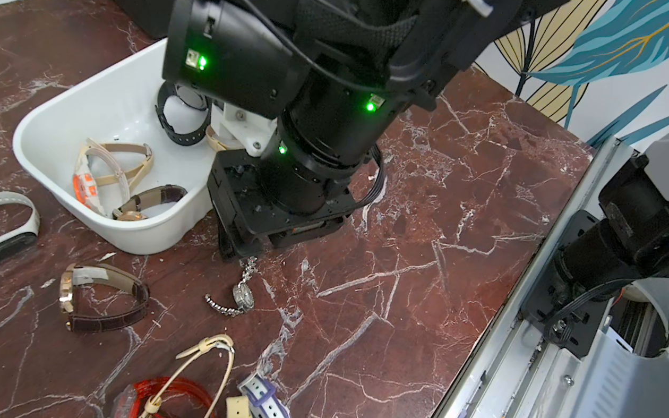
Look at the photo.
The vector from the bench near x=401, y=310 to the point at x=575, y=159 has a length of 40.8 centimetres.
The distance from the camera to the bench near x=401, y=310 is 35.7 centimetres.
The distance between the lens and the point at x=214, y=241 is 34.7 centimetres.
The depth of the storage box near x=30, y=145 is 29.4 centimetres.
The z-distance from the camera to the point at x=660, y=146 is 32.3 centimetres.
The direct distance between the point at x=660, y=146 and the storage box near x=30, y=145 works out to 53.2 centimetres.
